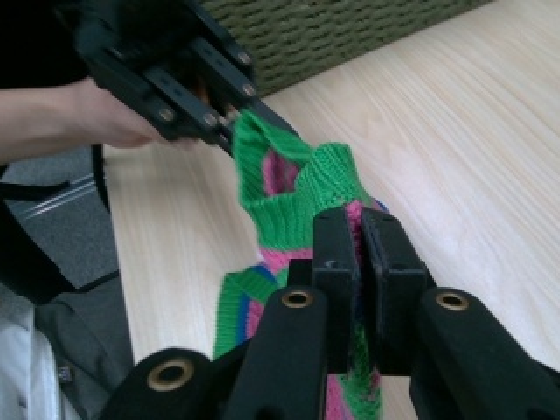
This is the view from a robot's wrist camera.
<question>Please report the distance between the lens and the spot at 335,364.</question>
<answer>The camera is 75 millimetres from the spot at 335,364.</answer>
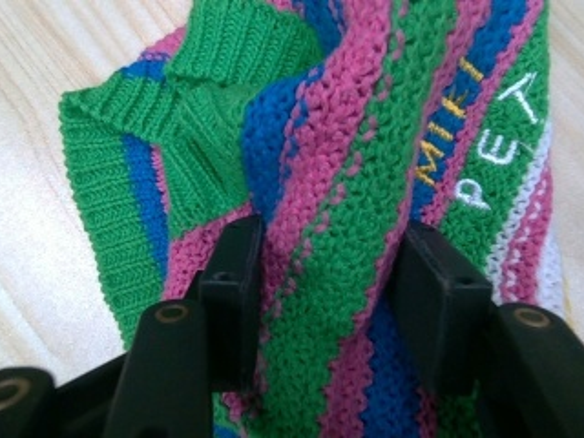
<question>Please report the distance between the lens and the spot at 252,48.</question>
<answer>The camera is 99 millimetres from the spot at 252,48.</answer>
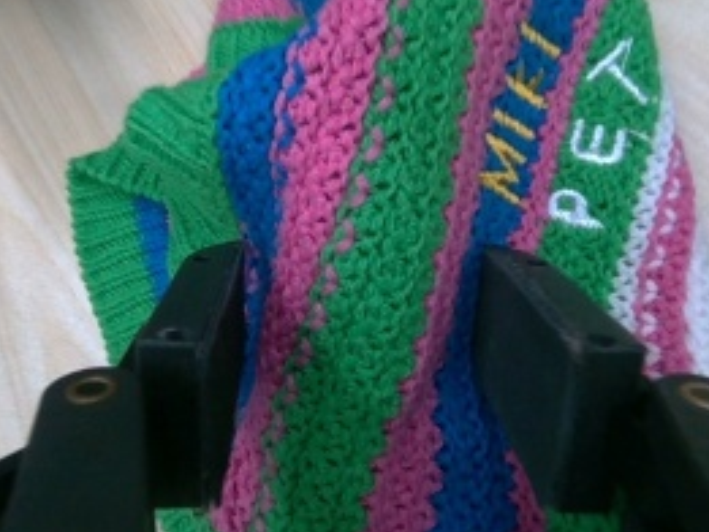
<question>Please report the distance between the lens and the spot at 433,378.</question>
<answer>The camera is 91 millimetres from the spot at 433,378.</answer>
